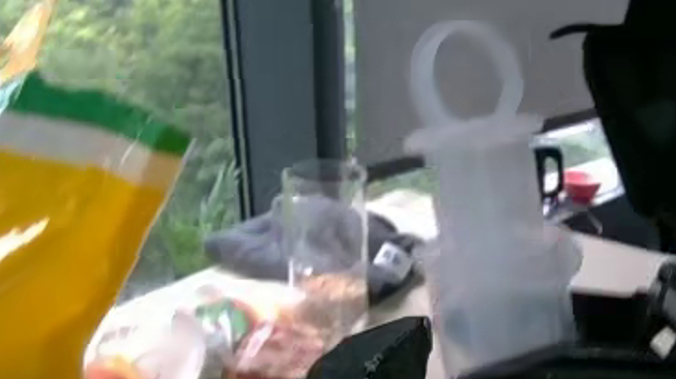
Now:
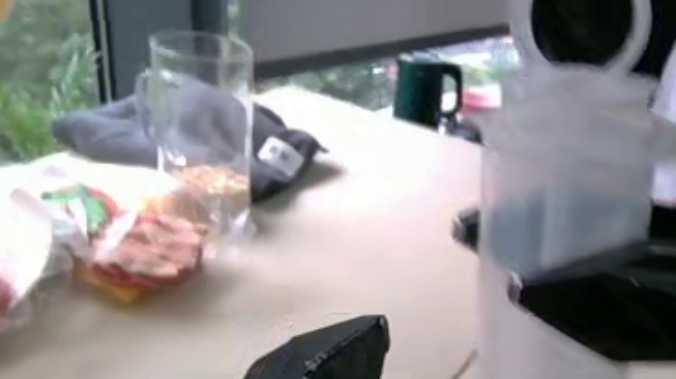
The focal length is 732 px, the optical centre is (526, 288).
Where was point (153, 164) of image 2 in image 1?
[285, 277]
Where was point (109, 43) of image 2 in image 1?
[247, 157]
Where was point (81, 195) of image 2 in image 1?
[227, 309]
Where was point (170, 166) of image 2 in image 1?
[299, 277]
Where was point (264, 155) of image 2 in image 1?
[378, 260]
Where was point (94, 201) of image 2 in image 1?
[238, 313]
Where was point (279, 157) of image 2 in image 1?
[391, 261]
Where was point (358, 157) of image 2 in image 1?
hidden
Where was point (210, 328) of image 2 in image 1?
out of view
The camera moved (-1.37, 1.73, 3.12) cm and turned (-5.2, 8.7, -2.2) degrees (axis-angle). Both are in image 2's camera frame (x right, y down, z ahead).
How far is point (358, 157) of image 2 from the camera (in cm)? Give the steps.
Same point in image 1: hidden, so can't triangulate
Estimated depth: about 65.8 cm
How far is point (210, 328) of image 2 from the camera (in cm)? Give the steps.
Same point in image 1: out of view, so can't triangulate
Estimated depth: about 41.0 cm
